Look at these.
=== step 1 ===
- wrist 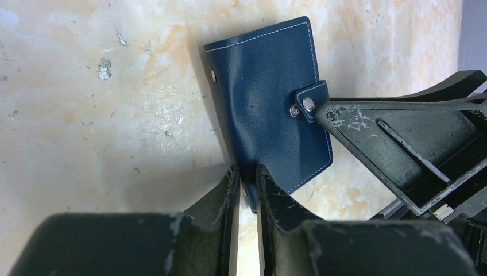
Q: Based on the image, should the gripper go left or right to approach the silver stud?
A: right
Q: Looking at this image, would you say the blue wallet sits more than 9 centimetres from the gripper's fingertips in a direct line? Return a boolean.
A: false
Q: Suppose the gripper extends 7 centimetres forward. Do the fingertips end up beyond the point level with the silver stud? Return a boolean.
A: true
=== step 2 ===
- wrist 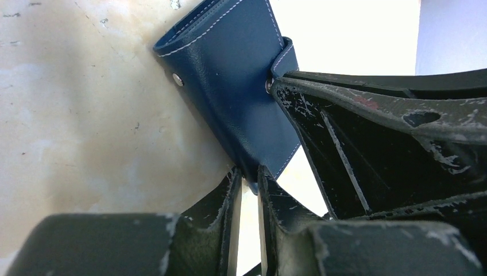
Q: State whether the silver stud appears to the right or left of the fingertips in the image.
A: left
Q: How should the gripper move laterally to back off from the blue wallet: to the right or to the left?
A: right
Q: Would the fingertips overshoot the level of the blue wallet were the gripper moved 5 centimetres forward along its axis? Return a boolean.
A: true
